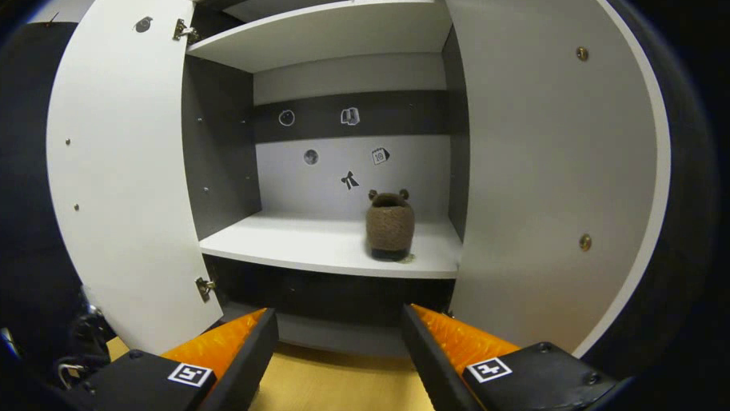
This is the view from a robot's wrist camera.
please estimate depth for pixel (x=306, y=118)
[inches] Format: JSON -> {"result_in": 22.9}
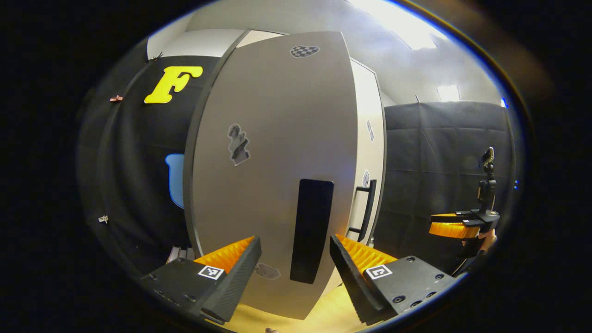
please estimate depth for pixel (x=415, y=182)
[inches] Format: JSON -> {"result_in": 37.5}
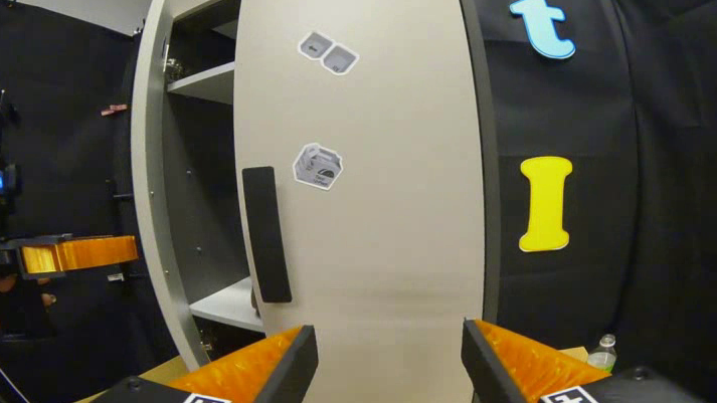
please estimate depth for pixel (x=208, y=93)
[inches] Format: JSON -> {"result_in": 21.4}
